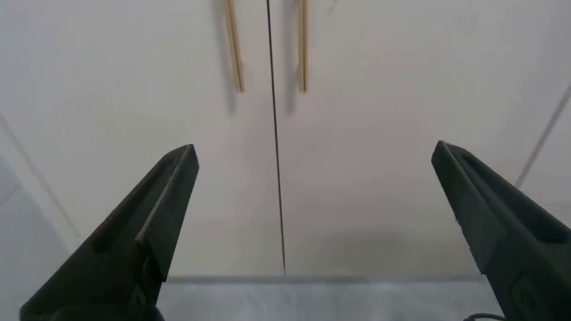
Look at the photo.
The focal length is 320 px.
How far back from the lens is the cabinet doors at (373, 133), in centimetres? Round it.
47 cm.
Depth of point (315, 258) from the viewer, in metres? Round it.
0.66 m.
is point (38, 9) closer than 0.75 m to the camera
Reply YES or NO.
YES.
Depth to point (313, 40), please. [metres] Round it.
0.39 m.
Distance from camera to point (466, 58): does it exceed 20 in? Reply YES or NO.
NO.
